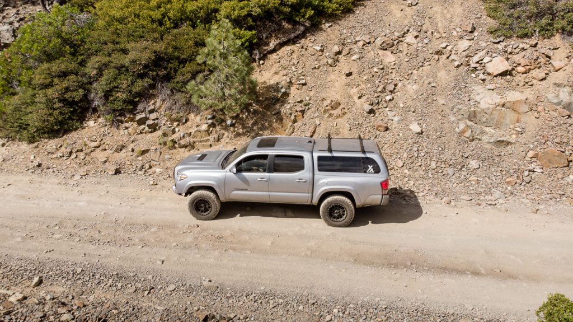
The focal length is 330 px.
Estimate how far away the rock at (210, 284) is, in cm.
573.0
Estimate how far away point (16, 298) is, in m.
5.344
